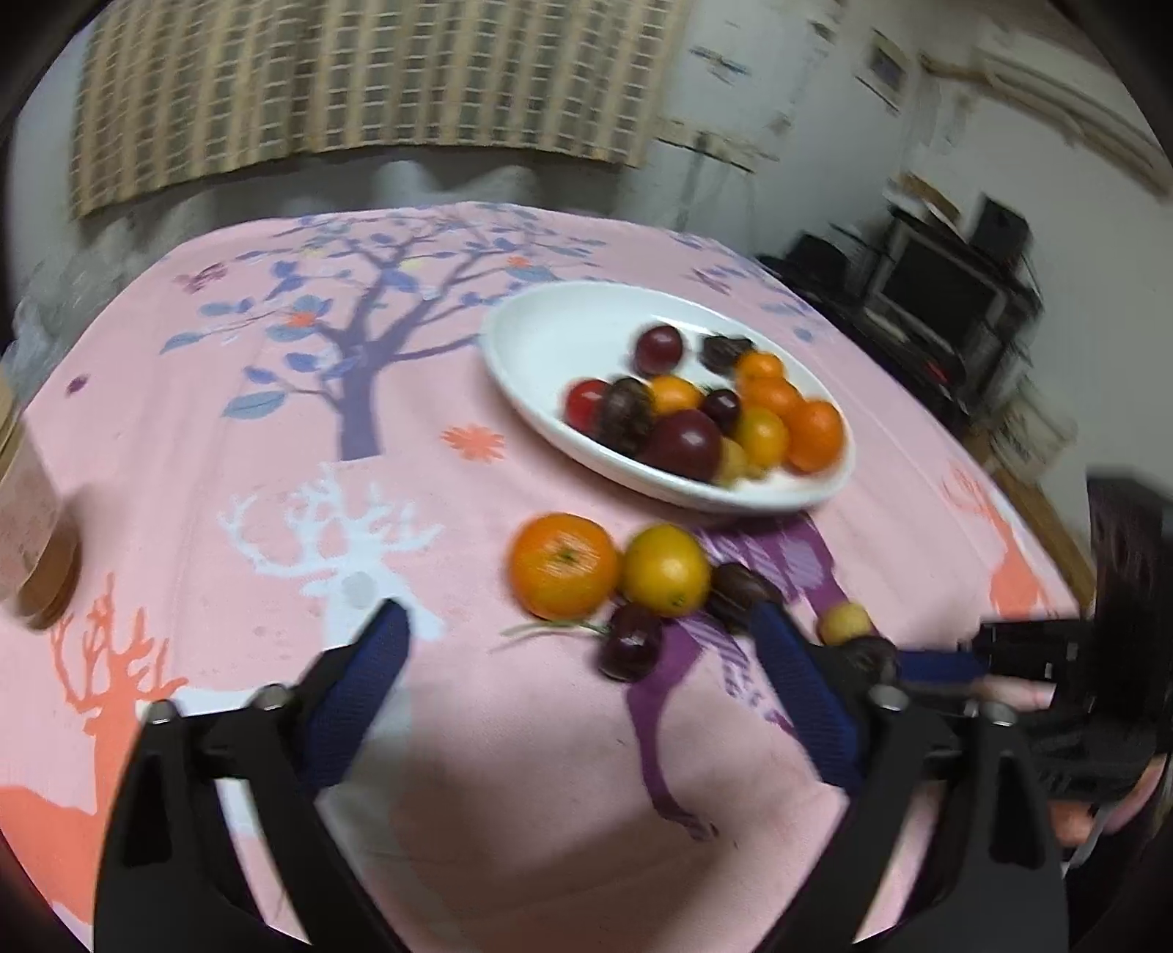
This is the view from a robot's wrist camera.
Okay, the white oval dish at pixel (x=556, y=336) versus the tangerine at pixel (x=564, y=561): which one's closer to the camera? That's the tangerine.
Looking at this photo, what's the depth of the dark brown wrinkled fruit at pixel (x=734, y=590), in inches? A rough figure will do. Roughly 7 inches from the viewpoint.
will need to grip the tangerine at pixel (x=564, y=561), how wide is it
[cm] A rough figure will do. 4 centimetres, roughly.
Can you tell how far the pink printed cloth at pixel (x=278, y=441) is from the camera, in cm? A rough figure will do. I'd estimate 20 centimetres.
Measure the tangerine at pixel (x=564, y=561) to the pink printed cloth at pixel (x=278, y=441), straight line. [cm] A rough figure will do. Looks like 17 centimetres.
